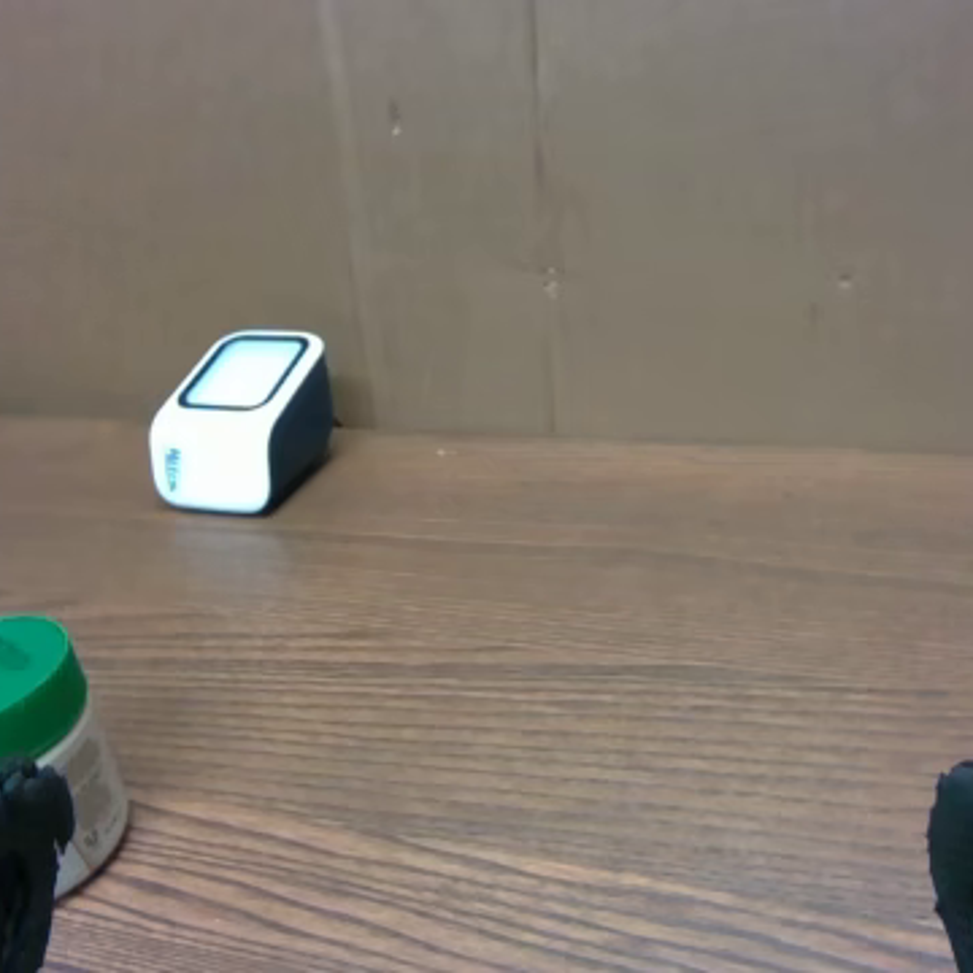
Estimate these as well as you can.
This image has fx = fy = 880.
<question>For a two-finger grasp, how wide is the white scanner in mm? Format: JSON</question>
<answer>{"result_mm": 121}</answer>
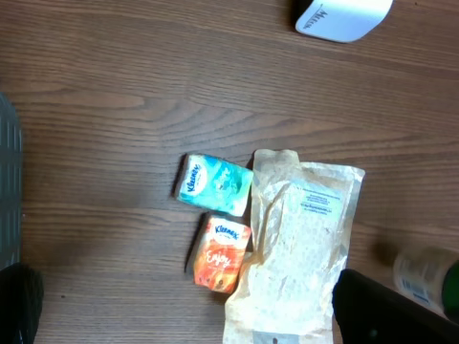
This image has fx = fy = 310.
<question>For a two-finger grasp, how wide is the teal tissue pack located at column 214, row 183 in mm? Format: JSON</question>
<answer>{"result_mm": 56}</answer>
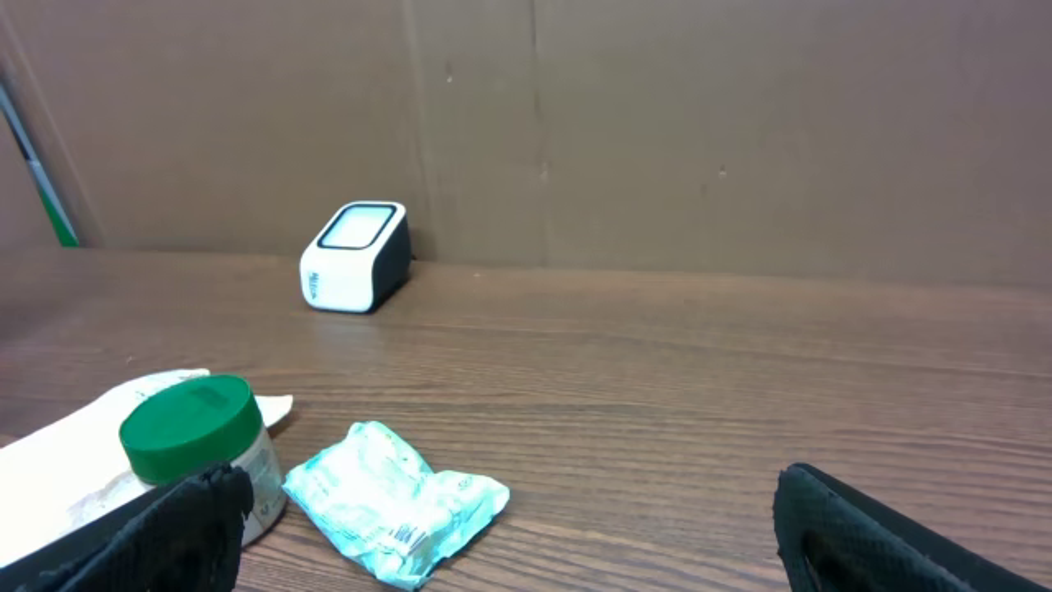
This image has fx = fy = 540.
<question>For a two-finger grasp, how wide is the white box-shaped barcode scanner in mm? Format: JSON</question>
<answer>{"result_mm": 121}</answer>
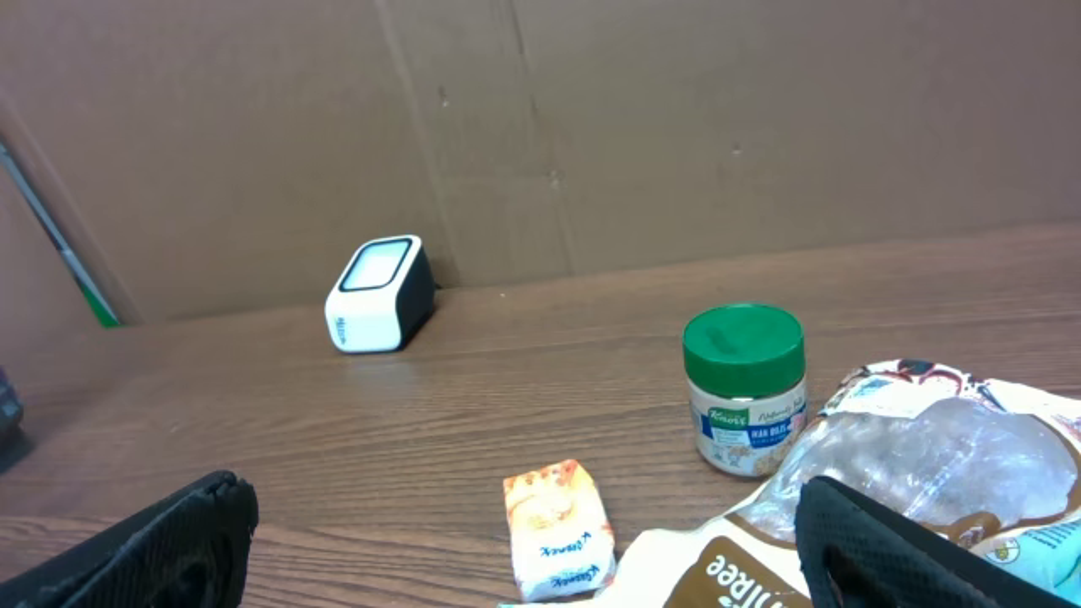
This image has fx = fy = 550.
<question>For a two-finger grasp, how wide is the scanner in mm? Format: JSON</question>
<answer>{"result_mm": 121}</answer>
